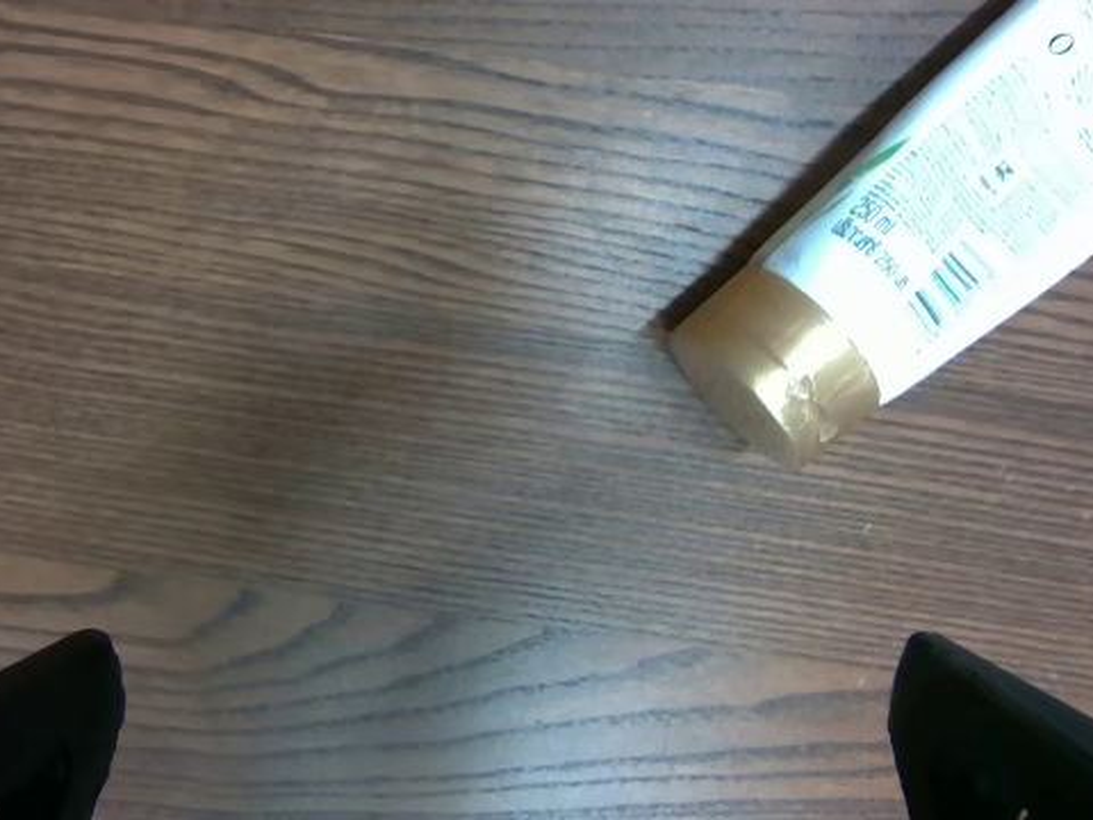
Query: Can I get the width of the cap @ (768, 356), in mm? Tell me briefly.
Result: 44 millimetres wide.
